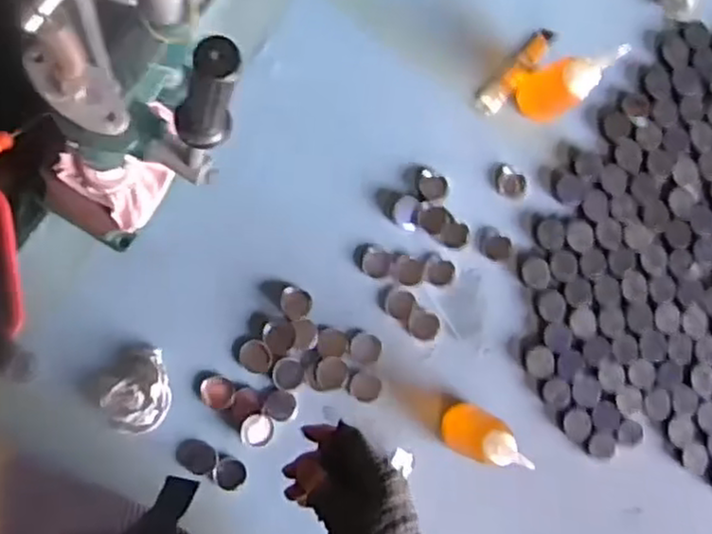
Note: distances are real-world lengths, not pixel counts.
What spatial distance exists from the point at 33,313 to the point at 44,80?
0.986 feet

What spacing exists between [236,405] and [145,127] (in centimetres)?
32.1

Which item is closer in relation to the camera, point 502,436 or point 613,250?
point 502,436

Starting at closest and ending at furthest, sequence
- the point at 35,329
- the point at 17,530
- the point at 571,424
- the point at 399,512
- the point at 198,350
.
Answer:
the point at 399,512 → the point at 17,530 → the point at 35,329 → the point at 198,350 → the point at 571,424

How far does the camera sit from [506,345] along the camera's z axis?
2.637ft

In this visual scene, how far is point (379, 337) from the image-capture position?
768 millimetres

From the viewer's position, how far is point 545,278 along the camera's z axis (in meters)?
0.815

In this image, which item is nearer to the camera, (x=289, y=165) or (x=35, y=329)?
(x=35, y=329)

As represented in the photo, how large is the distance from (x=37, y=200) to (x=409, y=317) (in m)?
0.409

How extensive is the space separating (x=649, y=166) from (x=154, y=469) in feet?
2.121

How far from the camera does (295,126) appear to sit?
2.499 feet

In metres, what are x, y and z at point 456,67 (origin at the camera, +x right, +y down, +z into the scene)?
(0.113, -0.226, 0.821)

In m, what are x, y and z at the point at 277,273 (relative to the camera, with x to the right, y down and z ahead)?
(-0.084, 0.007, 0.748)

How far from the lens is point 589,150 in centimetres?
83.4

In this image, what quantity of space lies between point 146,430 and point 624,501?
0.542 meters

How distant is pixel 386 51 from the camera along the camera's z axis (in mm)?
814

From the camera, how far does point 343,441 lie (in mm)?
506

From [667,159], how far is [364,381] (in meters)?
0.438

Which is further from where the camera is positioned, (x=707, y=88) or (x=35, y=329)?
(x=707, y=88)

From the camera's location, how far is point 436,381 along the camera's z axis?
788 mm

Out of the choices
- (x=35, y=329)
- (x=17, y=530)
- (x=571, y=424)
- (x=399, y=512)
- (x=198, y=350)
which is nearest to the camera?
(x=399, y=512)

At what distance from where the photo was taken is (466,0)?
0.815 metres

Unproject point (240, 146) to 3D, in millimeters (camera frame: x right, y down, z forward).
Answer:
(-123, -127, 740)
